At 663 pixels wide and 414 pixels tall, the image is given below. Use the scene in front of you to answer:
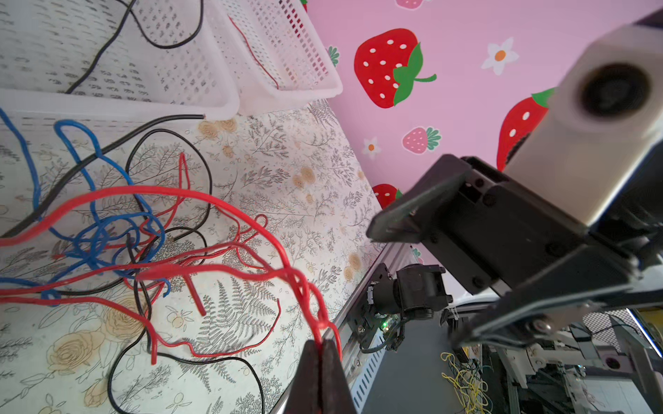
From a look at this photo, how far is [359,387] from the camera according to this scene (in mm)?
389

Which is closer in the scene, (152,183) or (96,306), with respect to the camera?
(96,306)

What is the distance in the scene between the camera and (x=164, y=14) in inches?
11.31

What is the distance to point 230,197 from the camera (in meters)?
0.341

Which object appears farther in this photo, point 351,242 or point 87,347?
point 351,242

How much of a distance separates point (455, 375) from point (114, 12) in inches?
38.50

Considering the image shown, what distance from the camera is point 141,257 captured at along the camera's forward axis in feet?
0.772

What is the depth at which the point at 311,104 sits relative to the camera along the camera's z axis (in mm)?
612

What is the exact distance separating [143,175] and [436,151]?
0.632 meters

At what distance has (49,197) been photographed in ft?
0.639

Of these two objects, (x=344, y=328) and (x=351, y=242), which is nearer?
(x=344, y=328)

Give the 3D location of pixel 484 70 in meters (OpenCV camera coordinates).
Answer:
(0.335, -0.281, 0.552)

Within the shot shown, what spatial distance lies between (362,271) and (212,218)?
0.333 m

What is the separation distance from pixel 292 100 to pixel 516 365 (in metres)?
1.357

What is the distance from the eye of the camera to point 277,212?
398 mm

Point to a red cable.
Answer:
(313,309)

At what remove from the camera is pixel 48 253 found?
19.0cm

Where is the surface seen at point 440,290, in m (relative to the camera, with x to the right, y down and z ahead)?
(0.186, 0.136, 0.408)
